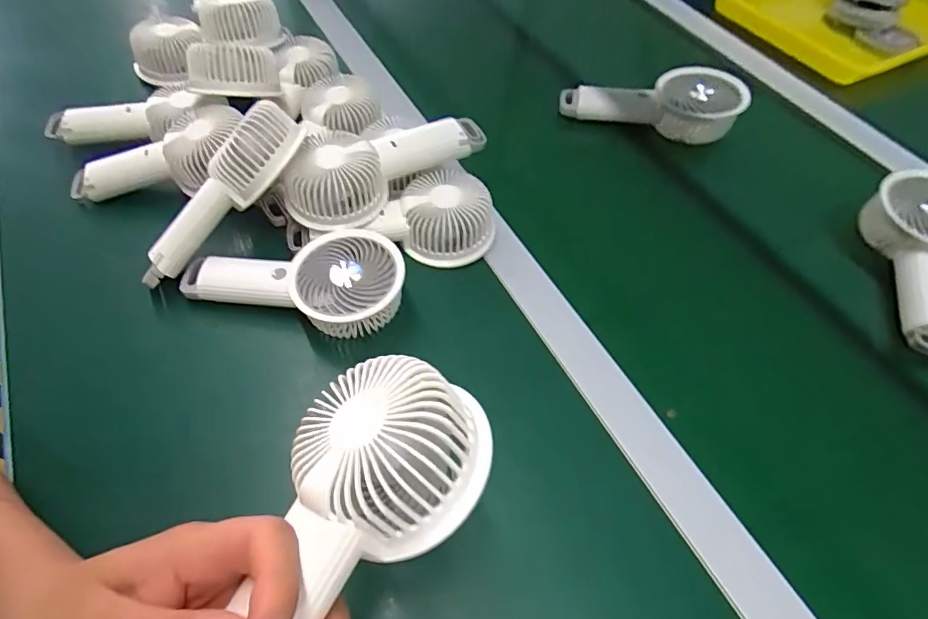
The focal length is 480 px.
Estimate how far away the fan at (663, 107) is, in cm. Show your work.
Edges: (559, 105), (750, 105)
Actual span ≈ 21.5 cm
Span in pixels = 750 − 559 = 191 px
Depth = focal length × actual span / span in pixels = 480 × 21.5 / 191 = 54.0 cm
